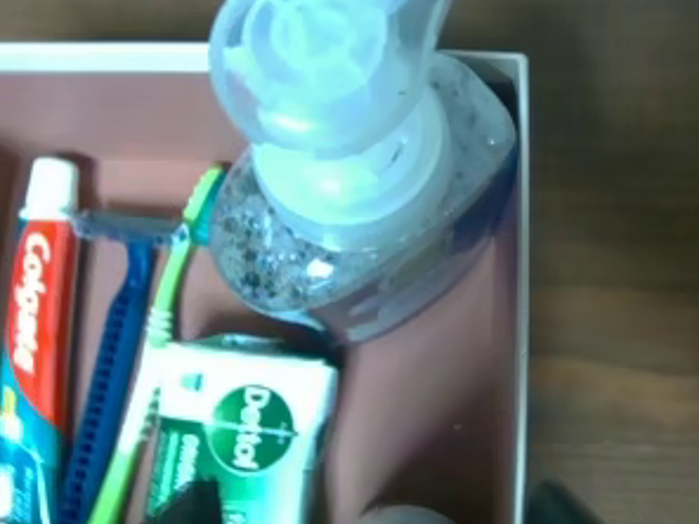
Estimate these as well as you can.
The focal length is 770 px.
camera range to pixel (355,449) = 26.5 cm
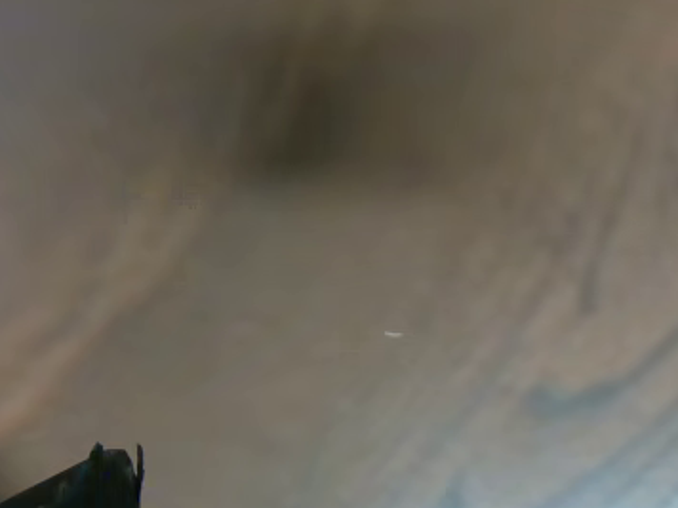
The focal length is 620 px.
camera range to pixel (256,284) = 32.1 cm
